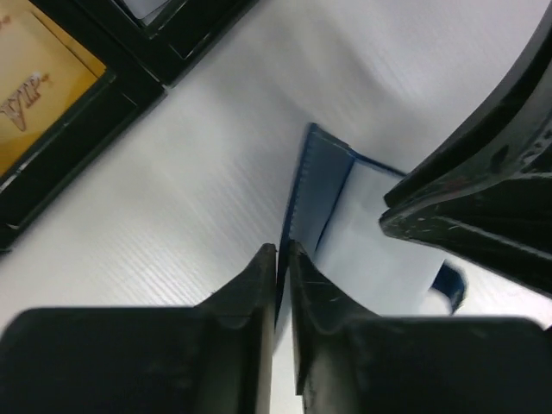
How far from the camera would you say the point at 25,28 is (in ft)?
0.567

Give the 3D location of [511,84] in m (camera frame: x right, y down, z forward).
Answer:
(0.074, -0.039, 0.107)

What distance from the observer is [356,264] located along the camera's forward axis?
0.683 feet

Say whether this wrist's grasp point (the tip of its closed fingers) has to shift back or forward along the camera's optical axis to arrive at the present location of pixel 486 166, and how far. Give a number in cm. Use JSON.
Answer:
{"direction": "back", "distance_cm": 4.7}

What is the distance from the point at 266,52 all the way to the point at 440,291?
7.42 inches

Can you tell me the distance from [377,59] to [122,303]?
0.218 metres

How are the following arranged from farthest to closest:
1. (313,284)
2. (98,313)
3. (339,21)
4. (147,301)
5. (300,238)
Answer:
(147,301)
(339,21)
(300,238)
(313,284)
(98,313)

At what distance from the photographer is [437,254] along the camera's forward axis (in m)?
0.201

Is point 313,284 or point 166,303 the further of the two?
point 166,303

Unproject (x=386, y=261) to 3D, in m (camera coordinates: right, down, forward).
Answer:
(0.065, 0.033, 0.205)

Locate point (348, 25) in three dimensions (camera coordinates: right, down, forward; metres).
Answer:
(0.040, -0.106, 0.194)

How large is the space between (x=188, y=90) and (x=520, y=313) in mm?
267

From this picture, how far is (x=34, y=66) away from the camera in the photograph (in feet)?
0.574

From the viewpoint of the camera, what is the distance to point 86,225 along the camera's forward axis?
0.204 meters

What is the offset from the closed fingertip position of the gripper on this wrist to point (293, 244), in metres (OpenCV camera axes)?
(0.005, -0.004, -0.010)

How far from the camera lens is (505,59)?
7.99 inches

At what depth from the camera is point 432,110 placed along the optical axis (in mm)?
206

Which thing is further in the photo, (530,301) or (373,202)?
(530,301)

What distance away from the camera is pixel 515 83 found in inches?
4.14

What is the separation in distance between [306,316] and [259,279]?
29mm

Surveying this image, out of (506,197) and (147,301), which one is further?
(147,301)

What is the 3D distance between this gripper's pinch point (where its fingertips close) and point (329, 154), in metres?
0.051

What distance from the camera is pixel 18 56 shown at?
17.4 centimetres

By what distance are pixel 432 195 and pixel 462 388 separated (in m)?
0.108

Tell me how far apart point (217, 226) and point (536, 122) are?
16.6 centimetres

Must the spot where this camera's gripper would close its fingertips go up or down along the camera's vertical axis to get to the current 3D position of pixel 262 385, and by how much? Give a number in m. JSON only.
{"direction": "down", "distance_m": 0.017}

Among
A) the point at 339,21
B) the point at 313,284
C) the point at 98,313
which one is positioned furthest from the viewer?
the point at 339,21
